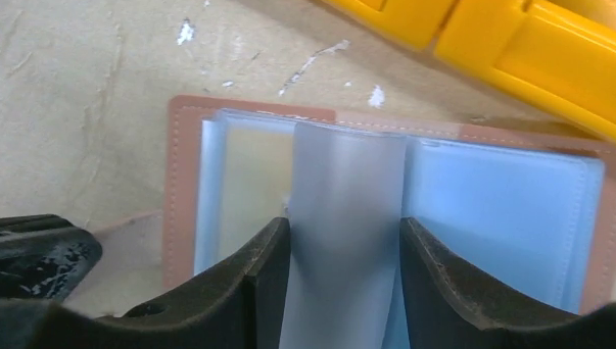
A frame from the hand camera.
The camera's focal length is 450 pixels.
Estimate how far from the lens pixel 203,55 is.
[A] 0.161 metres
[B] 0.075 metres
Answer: [A]
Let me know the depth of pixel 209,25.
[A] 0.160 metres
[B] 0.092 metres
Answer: [A]
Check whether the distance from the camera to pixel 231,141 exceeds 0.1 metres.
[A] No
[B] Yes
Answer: [B]
